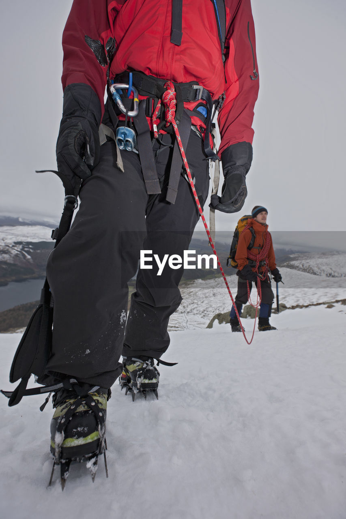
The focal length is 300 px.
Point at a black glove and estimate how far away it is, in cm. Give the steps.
Location: (78, 136)
Edge pixels: (72, 194), (83, 83)
Apparent size = √((83 − 72)² + (194 − 83)²) = 112 px
Actual size ≈ 26.1 cm
Distance from the camera = focal length × actual size / apparent size = 300 × 26.1 / 112 = 69.9 cm
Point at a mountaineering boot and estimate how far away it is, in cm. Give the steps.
Location: (79, 426)
Edge pixels: (63, 489), (83, 384)
Apparent size = √((83 − 63)² + (489 − 384)²) = 107 px
Actual size ≈ 19.4 cm
Distance from the camera = focal length × actual size / apparent size = 300 × 19.4 / 107 = 54.4 cm
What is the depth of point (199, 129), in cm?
90.6
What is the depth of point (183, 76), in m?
0.835
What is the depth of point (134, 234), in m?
0.680
